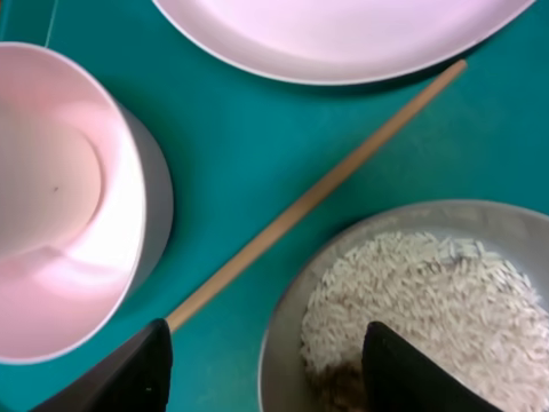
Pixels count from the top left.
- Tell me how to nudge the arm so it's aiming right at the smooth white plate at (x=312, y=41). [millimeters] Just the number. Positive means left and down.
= (-18, -69)
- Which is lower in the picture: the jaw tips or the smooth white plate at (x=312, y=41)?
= The jaw tips
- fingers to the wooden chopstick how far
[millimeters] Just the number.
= 86
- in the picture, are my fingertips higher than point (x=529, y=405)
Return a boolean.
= True
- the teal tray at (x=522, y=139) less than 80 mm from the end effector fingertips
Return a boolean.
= False
